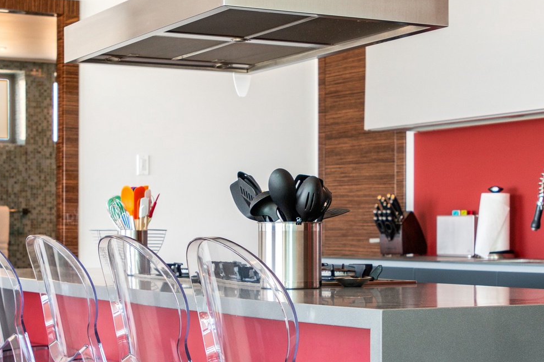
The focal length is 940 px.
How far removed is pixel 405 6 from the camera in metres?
2.72

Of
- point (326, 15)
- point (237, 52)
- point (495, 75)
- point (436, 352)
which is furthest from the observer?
point (495, 75)

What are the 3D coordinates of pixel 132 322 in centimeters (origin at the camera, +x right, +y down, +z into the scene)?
(-33, 34, 224)

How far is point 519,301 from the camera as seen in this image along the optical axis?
6.68 feet

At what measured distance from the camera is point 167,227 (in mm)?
5416

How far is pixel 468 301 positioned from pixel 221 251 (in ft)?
1.86

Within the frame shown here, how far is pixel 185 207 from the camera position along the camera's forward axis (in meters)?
5.46

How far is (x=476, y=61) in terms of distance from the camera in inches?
176

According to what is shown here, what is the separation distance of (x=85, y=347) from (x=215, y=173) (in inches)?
122

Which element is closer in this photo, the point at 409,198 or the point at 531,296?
the point at 531,296

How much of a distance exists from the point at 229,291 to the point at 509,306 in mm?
578

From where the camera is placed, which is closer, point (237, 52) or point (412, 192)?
point (237, 52)

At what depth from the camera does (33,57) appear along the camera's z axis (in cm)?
653

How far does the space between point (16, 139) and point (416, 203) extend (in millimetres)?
2994

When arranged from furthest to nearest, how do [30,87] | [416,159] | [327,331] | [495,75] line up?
[30,87], [416,159], [495,75], [327,331]

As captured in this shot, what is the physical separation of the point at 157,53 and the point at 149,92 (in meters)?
2.01

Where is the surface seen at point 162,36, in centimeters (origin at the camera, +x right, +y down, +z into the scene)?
(-35, -46, 306)

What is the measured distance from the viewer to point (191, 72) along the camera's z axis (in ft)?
18.1

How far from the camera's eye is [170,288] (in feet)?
6.65

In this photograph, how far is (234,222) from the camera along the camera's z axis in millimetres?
5646

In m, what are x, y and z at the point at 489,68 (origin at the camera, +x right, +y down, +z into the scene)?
(1.02, -0.53, 4.40)

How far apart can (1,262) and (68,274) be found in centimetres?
38

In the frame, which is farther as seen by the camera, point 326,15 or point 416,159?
point 416,159
